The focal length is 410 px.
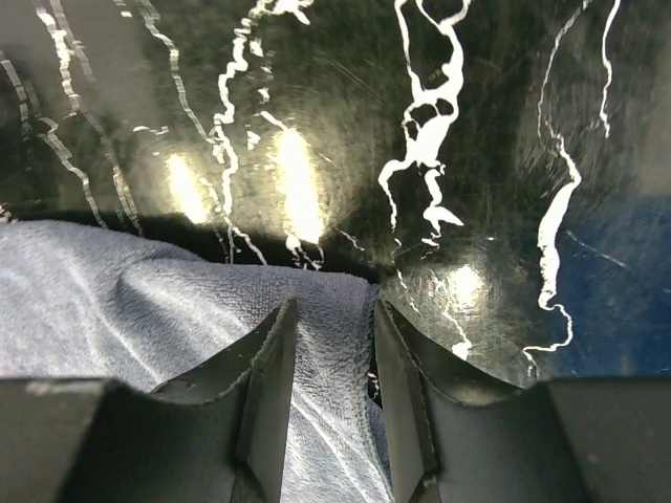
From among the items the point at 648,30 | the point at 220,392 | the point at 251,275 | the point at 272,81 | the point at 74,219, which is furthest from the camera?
the point at 74,219

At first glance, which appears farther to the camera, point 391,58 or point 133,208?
point 133,208

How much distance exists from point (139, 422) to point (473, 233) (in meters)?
0.126

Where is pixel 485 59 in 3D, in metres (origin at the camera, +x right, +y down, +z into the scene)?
(0.042, -0.057, 0.118)

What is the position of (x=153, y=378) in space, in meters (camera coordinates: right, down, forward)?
(-0.082, 0.054, 0.180)

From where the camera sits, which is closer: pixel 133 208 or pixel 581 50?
pixel 581 50

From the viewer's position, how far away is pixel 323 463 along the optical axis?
0.632 feet

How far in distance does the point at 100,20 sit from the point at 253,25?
0.055m

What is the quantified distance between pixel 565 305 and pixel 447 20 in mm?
105

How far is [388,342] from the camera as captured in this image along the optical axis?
0.355ft

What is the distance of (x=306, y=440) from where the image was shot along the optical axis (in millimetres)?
189

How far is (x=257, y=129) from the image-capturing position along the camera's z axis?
0.468 ft

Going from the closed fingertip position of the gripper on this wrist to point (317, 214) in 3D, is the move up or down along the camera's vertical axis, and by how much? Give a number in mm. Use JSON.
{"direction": "up", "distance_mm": 35}

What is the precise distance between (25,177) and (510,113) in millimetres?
194

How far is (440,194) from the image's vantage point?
13.9 cm

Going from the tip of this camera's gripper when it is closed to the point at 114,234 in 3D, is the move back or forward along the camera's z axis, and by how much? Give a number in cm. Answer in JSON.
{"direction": "forward", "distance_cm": 2.2}

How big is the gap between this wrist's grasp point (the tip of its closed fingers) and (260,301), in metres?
0.028

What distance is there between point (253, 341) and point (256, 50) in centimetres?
9.1

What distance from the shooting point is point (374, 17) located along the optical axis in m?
0.119

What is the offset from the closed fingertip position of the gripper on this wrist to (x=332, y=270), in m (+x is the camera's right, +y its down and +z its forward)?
(-0.001, -0.013, 0.015)

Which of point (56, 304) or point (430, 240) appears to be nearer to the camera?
point (430, 240)

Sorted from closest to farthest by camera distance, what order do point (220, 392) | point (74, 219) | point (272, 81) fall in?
point (220, 392) < point (272, 81) < point (74, 219)

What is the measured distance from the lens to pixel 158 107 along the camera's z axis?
0.146m

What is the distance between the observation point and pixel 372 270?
16.0 centimetres

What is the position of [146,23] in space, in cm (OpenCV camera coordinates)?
(-6.4, -7.7, 13.4)

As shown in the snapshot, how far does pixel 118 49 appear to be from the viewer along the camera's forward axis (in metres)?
0.140
